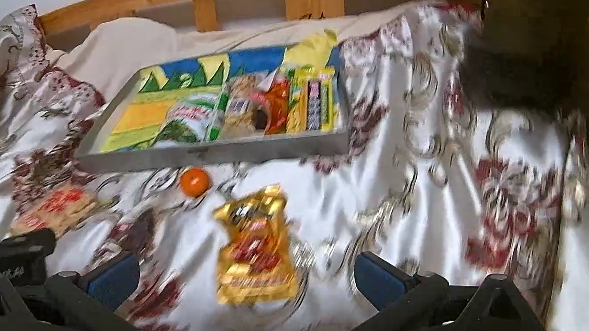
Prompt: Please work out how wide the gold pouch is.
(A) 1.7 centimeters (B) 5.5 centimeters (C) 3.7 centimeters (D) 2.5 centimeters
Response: (B) 5.5 centimeters

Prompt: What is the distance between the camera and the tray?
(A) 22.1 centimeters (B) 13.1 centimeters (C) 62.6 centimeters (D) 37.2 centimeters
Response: (D) 37.2 centimeters

